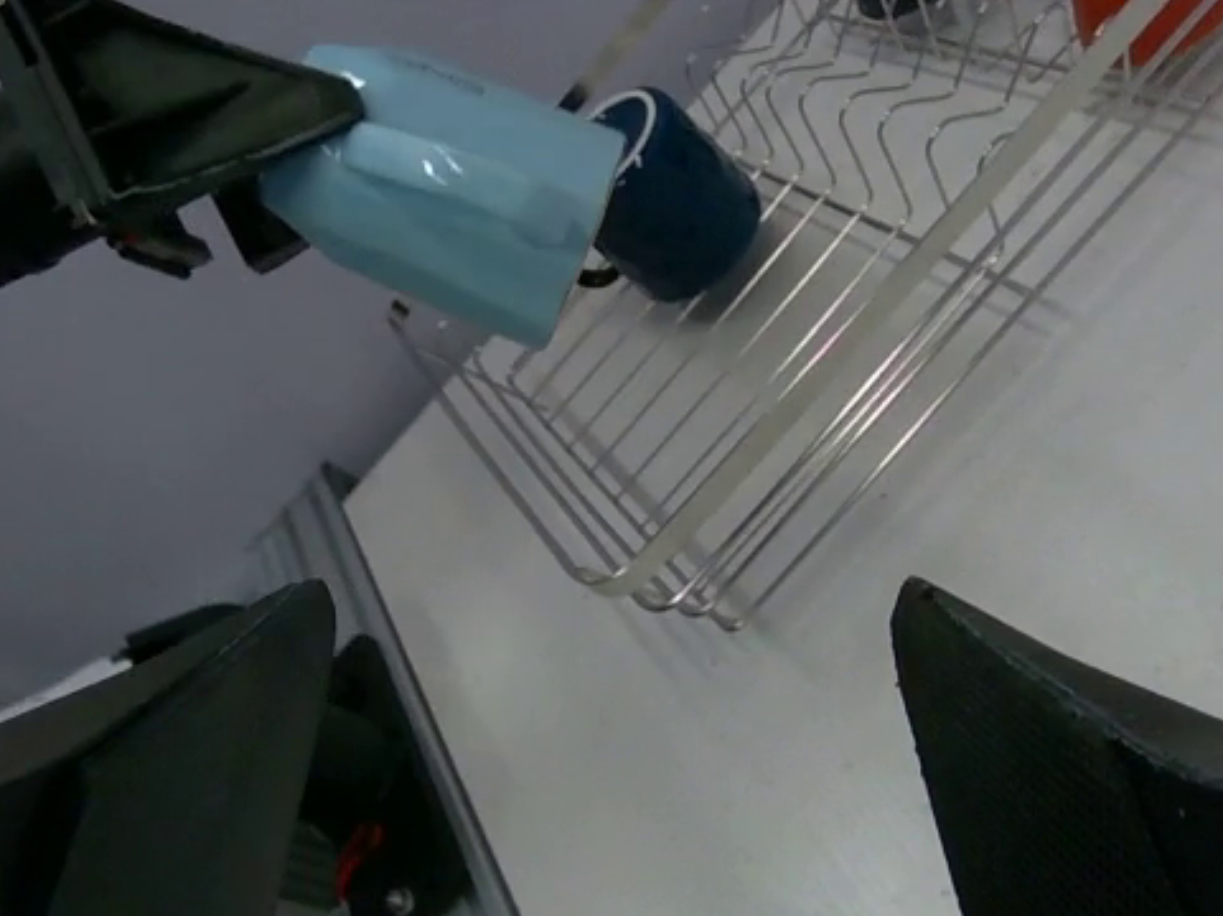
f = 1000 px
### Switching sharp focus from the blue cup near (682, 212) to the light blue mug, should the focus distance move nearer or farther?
nearer

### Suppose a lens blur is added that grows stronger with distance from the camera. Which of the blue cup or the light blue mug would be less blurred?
the light blue mug

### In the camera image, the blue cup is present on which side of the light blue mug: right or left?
right

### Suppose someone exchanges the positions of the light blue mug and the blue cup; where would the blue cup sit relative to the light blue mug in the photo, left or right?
left

